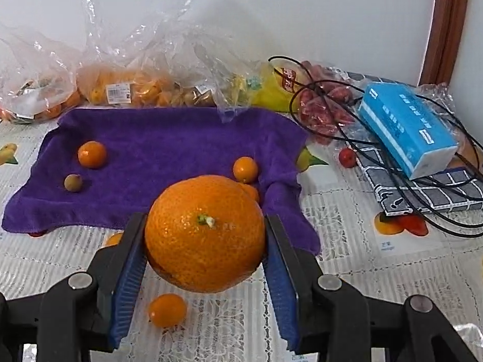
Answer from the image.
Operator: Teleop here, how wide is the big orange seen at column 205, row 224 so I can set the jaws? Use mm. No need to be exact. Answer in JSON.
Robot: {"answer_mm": 40}
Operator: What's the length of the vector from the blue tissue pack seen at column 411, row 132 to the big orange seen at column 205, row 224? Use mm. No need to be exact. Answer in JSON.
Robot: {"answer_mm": 390}
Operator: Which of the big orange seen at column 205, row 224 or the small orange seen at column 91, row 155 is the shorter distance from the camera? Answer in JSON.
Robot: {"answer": "big orange"}
